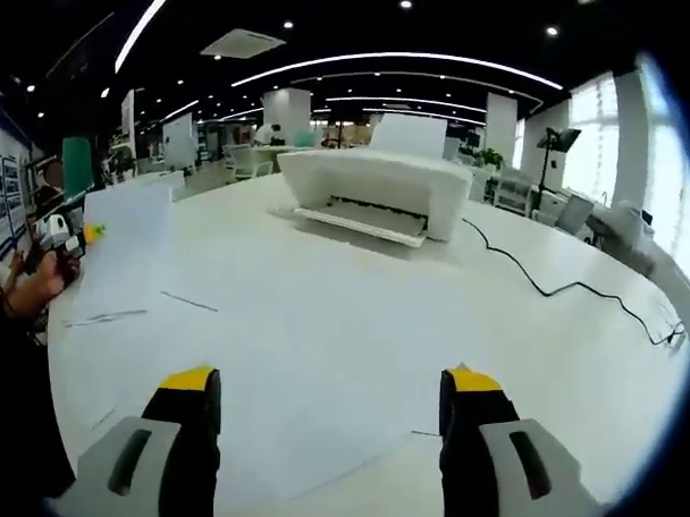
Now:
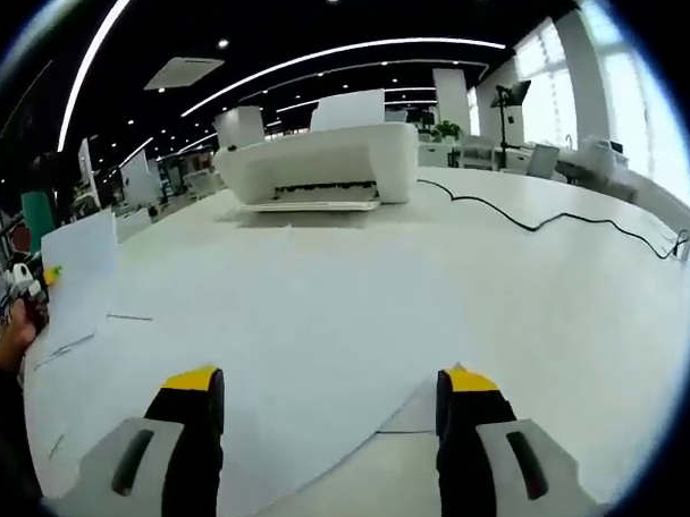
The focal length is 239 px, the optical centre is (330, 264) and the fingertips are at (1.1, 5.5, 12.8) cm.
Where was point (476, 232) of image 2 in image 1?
[500, 289]
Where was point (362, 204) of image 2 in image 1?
[411, 239]
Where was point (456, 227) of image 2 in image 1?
[485, 278]
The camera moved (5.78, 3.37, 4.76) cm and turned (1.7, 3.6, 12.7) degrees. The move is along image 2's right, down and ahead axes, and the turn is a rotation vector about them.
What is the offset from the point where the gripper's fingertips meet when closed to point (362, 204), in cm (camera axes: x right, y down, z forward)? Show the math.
Same point in image 1: (411, 239)
Lens distortion: too large to triangulate
Depth ≈ 34.5 cm
Right of the camera ≈ 4.8 cm
Down from the camera ≈ -8.9 cm
From the fingertips = (right, down, depth) - fingertips = (4.8, -8.9, 34.5) - (1.1, 5.5, 12.8) = (3.7, -14.4, 21.7) cm
Between the fingers? no
